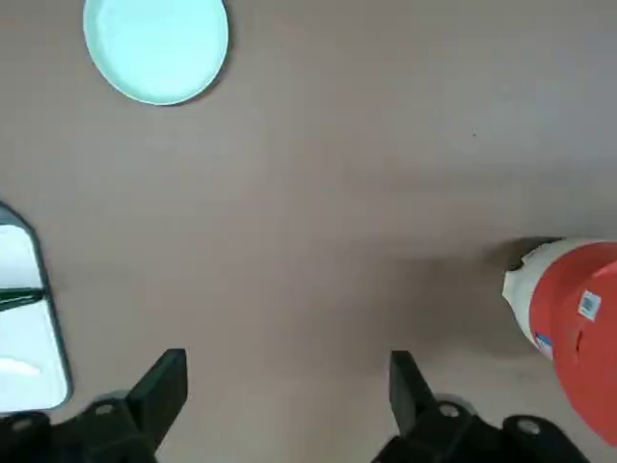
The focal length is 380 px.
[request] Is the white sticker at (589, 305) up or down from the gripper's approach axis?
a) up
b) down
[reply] b
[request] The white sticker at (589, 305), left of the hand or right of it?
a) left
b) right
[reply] b
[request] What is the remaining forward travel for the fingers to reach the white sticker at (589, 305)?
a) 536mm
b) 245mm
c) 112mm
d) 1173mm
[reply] b
